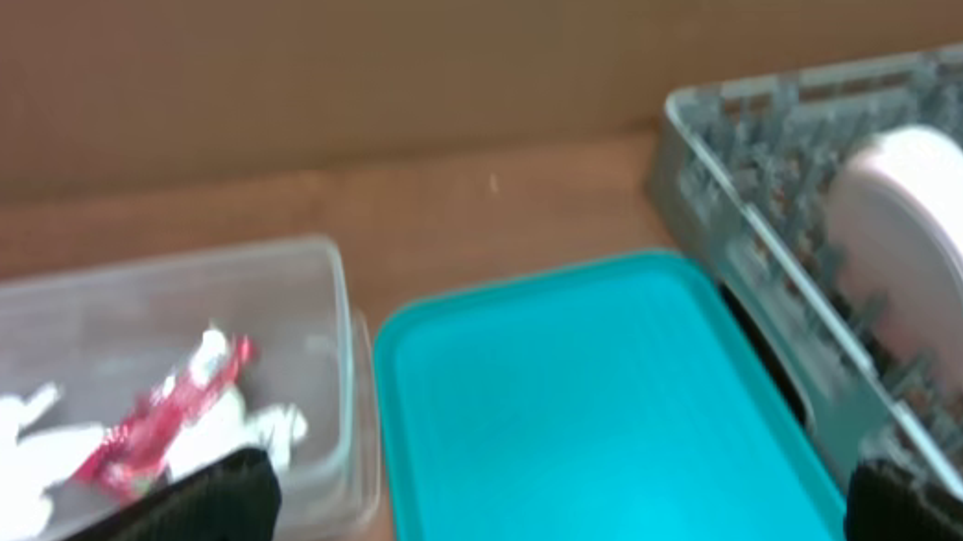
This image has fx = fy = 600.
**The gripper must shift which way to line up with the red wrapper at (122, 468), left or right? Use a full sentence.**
In this image, the red wrapper at (122, 468) sits on the gripper's left.

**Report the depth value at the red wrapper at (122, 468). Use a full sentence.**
From the lens, the red wrapper at (122, 468) is about 402 millimetres away.

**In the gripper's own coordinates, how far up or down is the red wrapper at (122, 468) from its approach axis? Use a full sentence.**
For the arm to point straight at the red wrapper at (122, 468), its up/down shift in the gripper's frame is 227 millimetres down.

